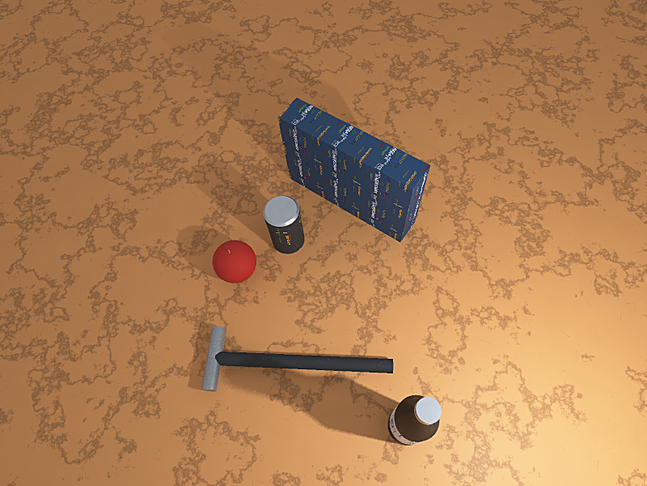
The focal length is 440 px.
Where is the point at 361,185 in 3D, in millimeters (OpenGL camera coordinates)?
(71, 105, -802)

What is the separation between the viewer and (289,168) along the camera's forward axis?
92.7 centimetres

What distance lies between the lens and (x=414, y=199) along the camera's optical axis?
0.769 meters

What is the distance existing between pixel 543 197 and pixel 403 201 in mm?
361

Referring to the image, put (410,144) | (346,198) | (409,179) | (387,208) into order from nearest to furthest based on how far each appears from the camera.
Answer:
1. (409,179)
2. (387,208)
3. (346,198)
4. (410,144)

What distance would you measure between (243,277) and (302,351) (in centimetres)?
17.4

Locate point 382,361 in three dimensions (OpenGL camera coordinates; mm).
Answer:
(101, -205, -753)

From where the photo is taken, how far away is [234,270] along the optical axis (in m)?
0.802

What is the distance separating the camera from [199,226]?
923 millimetres

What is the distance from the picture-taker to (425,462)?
0.702m

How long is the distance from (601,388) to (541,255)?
0.254 metres

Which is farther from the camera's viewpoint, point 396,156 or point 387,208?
point 387,208

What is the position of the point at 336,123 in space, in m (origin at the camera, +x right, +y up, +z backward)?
(0.022, 0.214, -0.782)

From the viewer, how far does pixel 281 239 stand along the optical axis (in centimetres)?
82.2

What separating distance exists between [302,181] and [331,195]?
7.7 cm

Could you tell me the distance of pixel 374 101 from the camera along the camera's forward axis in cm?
105.9

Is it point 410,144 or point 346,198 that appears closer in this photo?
point 346,198

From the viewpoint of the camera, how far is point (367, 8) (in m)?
1.218

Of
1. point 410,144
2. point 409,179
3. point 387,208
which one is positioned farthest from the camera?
point 410,144

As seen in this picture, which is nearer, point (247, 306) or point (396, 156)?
point (396, 156)

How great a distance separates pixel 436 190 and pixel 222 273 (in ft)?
1.570

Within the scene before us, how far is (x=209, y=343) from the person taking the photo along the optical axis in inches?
30.91

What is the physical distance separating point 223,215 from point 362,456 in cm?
53.8
